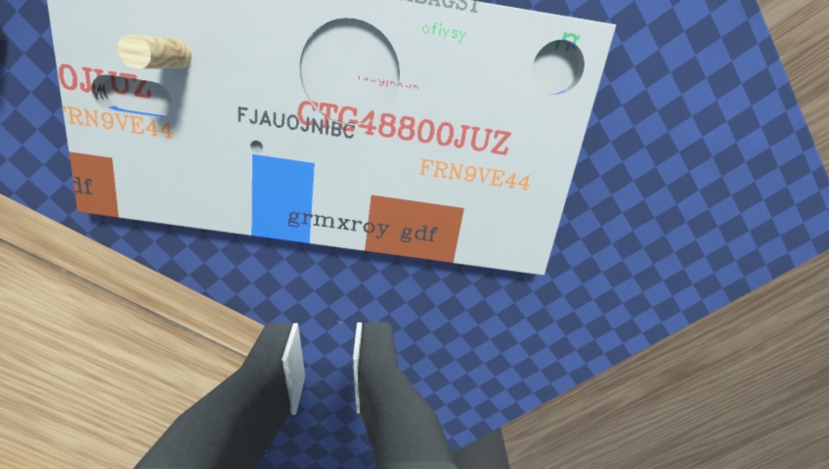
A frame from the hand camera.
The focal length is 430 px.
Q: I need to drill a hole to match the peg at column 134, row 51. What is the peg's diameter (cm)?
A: 1.0
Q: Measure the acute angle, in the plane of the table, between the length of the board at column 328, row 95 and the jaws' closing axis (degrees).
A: 8
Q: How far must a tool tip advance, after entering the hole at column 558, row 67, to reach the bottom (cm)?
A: 0.7
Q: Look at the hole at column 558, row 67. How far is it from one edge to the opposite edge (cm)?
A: 2.0
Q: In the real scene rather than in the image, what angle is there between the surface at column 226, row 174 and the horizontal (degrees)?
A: 0
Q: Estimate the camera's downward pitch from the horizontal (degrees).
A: 69
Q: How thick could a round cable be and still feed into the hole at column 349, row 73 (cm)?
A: 3.9
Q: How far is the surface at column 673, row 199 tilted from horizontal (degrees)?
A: 0
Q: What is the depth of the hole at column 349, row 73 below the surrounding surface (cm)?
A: 0.3
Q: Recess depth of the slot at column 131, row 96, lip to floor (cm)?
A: 0.8
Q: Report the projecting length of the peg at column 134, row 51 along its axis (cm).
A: 2.8
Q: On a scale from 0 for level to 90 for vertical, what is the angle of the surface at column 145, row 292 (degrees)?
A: 90
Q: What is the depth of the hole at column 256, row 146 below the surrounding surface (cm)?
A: 0.4
